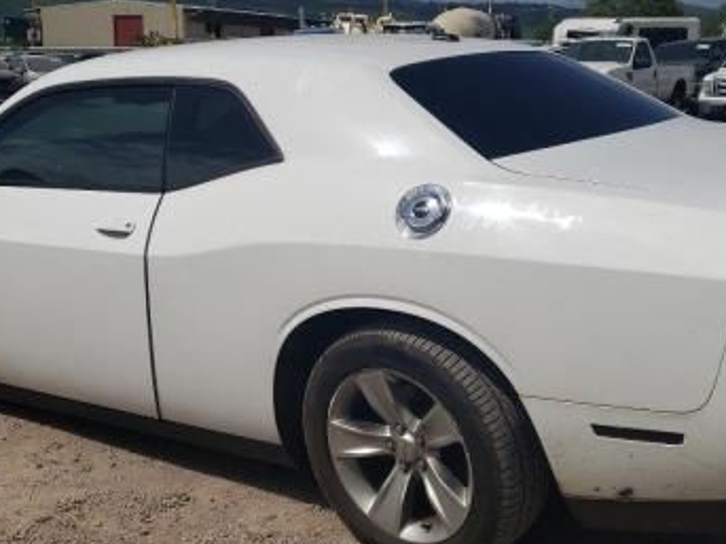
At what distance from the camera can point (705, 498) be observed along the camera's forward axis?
2.82m

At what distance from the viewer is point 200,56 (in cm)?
394

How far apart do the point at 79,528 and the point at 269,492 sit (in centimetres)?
66

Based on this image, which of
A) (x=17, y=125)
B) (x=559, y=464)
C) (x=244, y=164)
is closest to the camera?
(x=559, y=464)

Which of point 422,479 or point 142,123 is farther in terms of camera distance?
point 142,123

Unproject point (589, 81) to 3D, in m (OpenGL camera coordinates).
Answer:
(0.81, 0.68, -4.14)

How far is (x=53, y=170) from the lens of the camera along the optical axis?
407 centimetres

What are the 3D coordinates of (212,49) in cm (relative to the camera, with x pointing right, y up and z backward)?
(-52, 77, -399)

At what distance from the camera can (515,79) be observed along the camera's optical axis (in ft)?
12.5

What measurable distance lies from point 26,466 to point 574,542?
6.60 ft

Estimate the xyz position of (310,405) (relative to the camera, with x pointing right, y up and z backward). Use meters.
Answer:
(-0.16, -0.40, -3.35)

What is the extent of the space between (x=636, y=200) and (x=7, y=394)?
8.71 feet

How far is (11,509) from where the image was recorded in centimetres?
380

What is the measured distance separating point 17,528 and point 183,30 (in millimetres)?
79085

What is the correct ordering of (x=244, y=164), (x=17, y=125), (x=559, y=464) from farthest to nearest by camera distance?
(x=17, y=125)
(x=244, y=164)
(x=559, y=464)

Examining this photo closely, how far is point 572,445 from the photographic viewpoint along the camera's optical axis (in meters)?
2.91

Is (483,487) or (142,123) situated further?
(142,123)

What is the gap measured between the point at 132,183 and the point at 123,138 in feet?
0.63

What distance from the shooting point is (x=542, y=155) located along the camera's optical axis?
3.26m

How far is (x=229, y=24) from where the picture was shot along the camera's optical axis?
78473 millimetres

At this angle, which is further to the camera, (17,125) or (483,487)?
(17,125)

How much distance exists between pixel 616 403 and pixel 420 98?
3.74 ft

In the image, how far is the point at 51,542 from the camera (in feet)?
11.6
